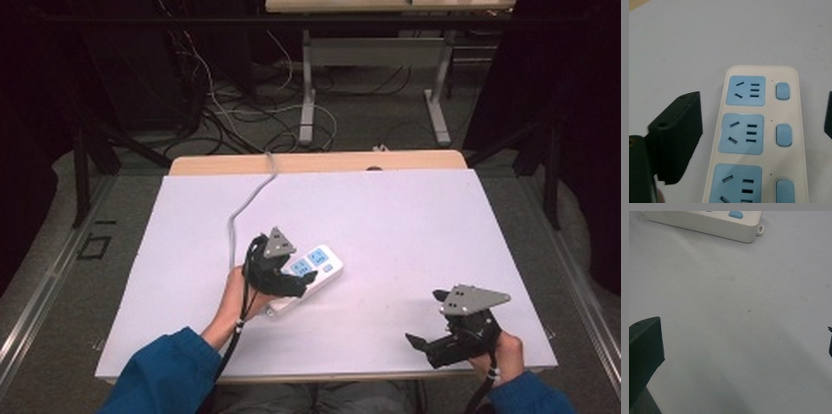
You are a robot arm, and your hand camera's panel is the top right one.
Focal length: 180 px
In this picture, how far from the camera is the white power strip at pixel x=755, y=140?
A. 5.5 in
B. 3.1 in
A
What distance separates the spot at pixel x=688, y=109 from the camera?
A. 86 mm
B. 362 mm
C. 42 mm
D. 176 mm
A
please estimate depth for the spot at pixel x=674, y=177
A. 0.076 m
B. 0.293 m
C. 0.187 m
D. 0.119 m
A
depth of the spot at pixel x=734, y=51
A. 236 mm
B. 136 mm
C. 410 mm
A
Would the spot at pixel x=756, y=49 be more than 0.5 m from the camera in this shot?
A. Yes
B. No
B
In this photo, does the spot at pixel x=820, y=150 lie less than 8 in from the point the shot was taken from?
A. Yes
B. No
A
